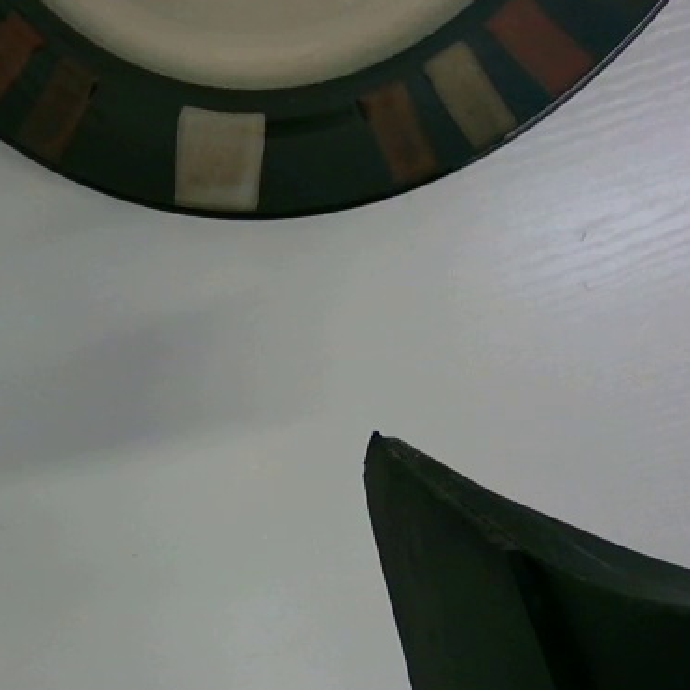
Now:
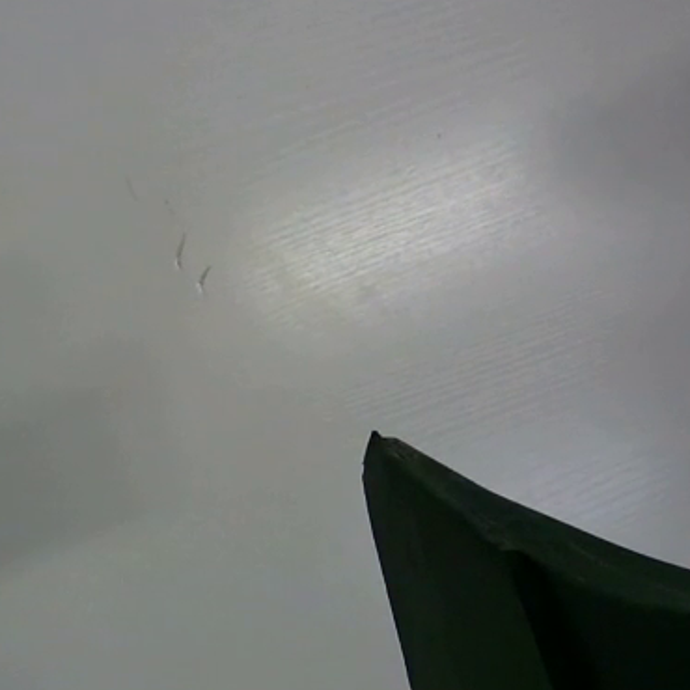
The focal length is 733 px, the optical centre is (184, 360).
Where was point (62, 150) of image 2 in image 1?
out of view
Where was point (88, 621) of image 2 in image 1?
[112, 334]
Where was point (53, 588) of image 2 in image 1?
[54, 284]
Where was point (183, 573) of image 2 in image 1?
[260, 264]
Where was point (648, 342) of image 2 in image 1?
out of view
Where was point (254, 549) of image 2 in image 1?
[382, 226]
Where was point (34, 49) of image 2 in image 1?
out of view
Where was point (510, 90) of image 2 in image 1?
out of view
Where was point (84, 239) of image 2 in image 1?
out of view
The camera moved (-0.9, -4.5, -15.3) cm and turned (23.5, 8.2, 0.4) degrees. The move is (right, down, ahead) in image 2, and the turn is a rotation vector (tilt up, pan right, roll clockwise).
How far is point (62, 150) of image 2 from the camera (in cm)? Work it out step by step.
Same point in image 1: out of view, so can't triangulate
Estimated depth ≈ 35.4 cm
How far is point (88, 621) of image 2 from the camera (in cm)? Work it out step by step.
Same point in image 1: (112, 334)
Lens distortion: small
Without the rotation = (112, 334) rotated by (-23.5, -8.2, -0.4) degrees = (-6, 653)
Disparity in x = -6 - 88 = -94 px
Pixels from centre = -6 - 184 = -190 px
Depth = (focal length · move right - pixels from centre · move ahead) / disparity = (733 · (-0.9) - (-190) · (-15.3)) / (-94) = (-659.7 - 2907) / (-94) = -3566.7 / (-94) = 37.9 cm
